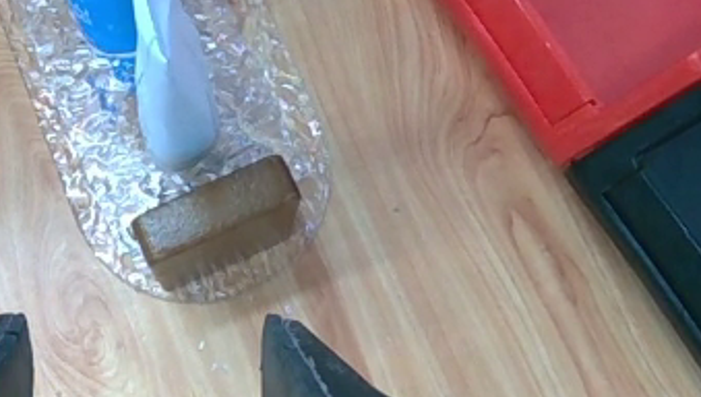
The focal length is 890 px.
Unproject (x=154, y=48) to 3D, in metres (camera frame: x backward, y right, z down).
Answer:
(-0.221, -0.049, -0.038)

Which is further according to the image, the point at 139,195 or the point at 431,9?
the point at 431,9

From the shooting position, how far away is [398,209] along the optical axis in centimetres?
40.4

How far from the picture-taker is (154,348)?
1.236 ft

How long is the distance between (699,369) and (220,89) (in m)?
0.23

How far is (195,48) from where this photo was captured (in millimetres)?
261

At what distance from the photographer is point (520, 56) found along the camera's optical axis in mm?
389

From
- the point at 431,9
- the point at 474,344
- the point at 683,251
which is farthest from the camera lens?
the point at 431,9

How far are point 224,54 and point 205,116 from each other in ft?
0.41

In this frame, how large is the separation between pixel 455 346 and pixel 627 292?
76 millimetres

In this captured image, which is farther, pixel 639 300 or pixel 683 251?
pixel 639 300

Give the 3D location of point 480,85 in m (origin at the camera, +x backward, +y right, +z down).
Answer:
(-0.422, 0.055, -0.050)

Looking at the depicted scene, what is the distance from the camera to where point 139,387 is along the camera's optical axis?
0.37 meters

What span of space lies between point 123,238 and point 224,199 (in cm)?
9.2

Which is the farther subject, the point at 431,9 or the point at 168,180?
the point at 431,9

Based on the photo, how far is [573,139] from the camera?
1.252 ft

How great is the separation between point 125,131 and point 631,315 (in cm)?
23.0

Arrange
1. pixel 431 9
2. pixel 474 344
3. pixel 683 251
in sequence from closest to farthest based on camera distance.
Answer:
pixel 683 251 → pixel 474 344 → pixel 431 9

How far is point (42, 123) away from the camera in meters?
0.39

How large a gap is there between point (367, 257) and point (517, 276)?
0.06 meters

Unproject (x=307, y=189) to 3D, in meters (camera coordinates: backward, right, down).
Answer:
(-0.400, -0.020, -0.004)

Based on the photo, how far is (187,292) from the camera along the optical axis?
0.38m

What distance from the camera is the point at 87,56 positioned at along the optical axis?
0.40m
